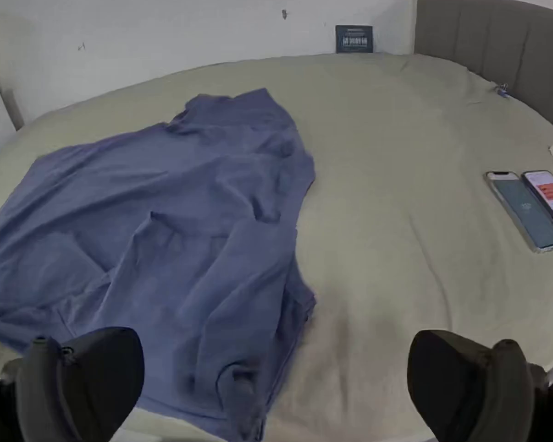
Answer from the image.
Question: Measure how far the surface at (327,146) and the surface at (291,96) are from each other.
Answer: 22.5 centimeters

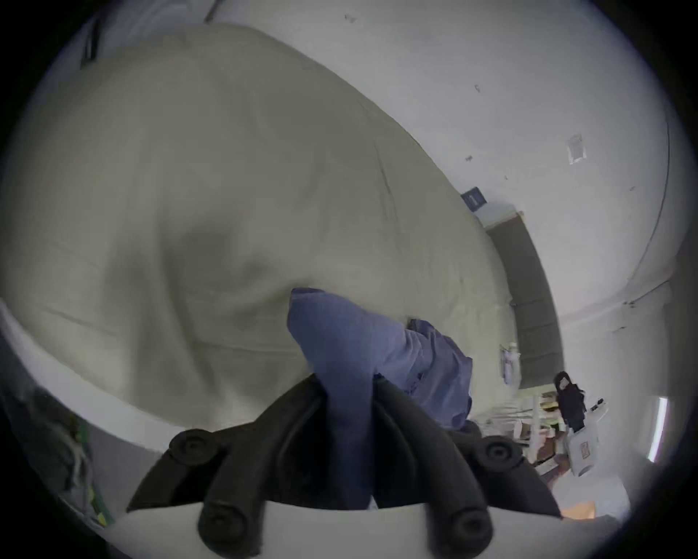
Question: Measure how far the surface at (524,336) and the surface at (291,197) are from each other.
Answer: 125.5 centimeters

